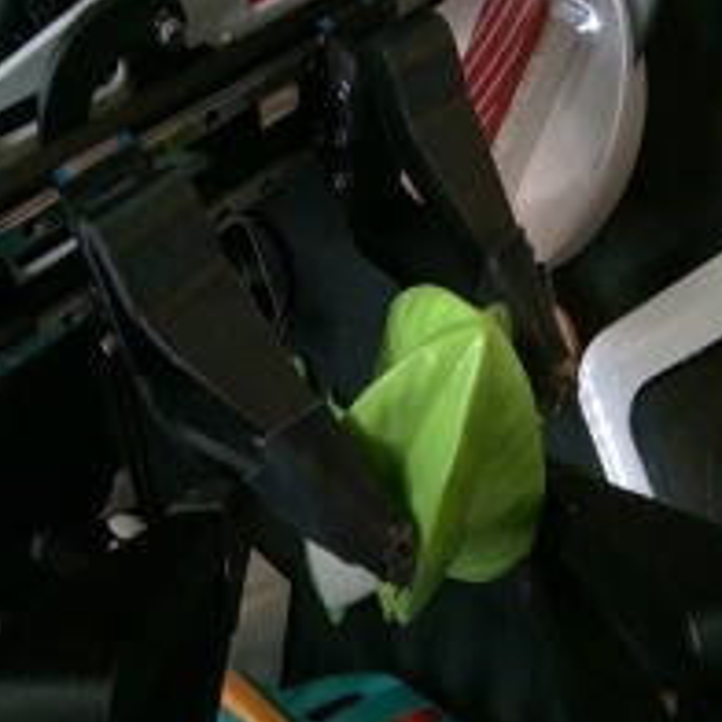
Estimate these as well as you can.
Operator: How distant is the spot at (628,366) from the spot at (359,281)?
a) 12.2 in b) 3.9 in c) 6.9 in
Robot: c) 6.9 in
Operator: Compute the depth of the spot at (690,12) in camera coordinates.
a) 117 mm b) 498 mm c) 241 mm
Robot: c) 241 mm
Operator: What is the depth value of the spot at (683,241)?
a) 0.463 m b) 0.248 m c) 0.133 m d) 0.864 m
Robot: b) 0.248 m
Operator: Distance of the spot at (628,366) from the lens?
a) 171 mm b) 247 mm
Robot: b) 247 mm
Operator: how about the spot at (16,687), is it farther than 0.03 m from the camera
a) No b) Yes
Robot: b) Yes
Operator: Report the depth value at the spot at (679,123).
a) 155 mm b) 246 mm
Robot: b) 246 mm
